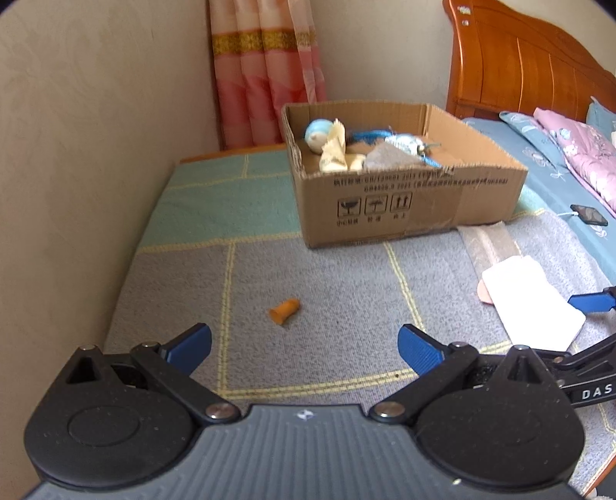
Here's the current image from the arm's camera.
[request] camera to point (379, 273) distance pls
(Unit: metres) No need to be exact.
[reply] 0.24 metres.
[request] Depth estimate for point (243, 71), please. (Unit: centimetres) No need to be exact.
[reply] 64 centimetres.
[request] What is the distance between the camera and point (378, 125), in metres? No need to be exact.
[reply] 0.42 metres.
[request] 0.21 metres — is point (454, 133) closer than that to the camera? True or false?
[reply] False.
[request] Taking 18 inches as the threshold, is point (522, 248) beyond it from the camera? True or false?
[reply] False.
